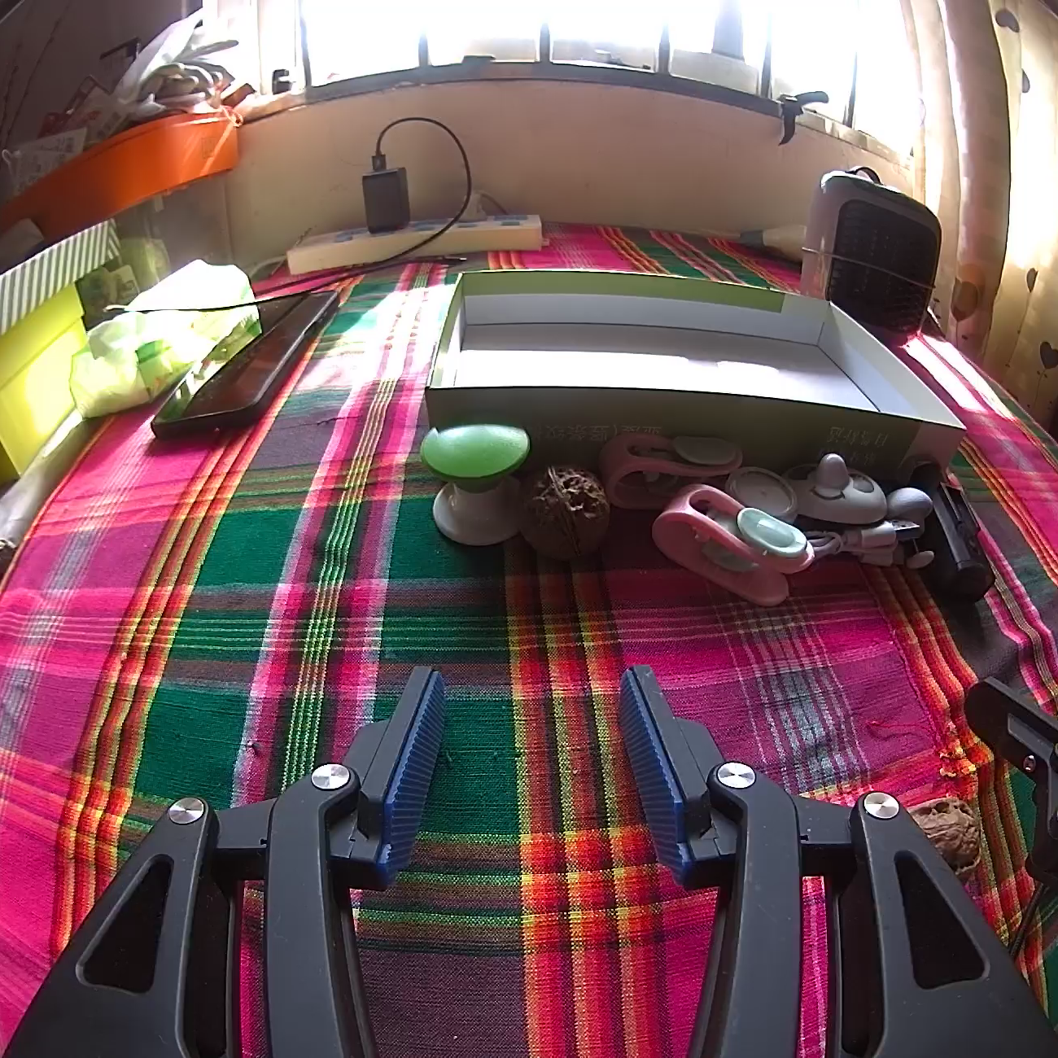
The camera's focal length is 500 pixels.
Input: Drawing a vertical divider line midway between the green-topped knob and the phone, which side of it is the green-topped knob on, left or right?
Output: right
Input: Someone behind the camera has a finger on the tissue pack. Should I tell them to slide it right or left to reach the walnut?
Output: right
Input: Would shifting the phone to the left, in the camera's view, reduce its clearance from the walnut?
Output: no
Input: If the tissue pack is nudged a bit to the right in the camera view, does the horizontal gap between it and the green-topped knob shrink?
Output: yes
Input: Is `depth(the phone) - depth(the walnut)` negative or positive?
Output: positive
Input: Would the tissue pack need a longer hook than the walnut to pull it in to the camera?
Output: yes
